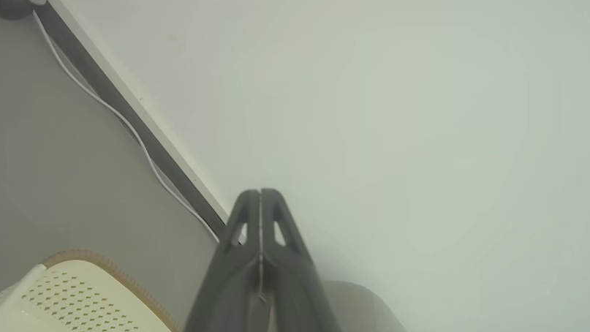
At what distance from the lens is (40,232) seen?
0.499 m

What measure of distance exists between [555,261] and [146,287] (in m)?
0.882

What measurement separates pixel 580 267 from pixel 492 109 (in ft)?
1.544

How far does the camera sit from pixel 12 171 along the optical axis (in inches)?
19.45

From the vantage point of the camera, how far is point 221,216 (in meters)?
0.833

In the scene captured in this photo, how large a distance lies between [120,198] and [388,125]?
0.535 m

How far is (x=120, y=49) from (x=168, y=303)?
505 mm

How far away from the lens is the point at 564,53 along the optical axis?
1.959 ft

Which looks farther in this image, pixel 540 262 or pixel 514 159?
pixel 540 262

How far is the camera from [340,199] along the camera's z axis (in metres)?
0.807

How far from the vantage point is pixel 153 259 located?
2.239 feet

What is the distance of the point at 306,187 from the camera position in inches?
31.52

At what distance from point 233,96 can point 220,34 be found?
0.387ft

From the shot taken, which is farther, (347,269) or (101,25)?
(347,269)

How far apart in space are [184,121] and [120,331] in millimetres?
424

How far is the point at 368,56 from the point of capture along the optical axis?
63.1 cm

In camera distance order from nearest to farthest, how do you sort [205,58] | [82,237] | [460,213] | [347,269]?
[82,237] < [205,58] < [460,213] < [347,269]

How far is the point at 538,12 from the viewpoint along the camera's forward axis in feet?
1.867

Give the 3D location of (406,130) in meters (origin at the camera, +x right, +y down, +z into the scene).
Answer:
(0.212, -0.068, 0.698)

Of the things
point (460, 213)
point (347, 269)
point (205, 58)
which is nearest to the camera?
point (205, 58)

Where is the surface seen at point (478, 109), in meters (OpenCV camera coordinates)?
(0.329, -0.102, 0.662)

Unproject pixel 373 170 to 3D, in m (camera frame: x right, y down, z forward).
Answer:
(0.164, 0.008, 0.754)

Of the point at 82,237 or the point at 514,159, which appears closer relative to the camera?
the point at 82,237
